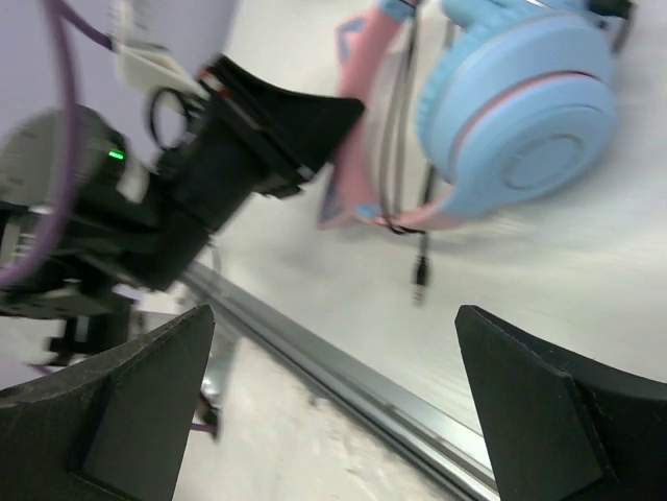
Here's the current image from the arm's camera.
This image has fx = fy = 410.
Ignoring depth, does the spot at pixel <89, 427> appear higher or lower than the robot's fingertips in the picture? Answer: The spot at pixel <89, 427> is lower in the picture.
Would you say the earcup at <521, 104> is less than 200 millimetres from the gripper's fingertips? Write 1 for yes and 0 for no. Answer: 1
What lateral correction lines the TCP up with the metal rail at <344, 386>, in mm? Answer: It comes to 7 millimetres right.
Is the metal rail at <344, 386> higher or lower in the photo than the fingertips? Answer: The metal rail at <344, 386> is lower in the photo.
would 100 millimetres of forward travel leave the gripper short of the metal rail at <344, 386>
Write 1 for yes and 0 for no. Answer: 0
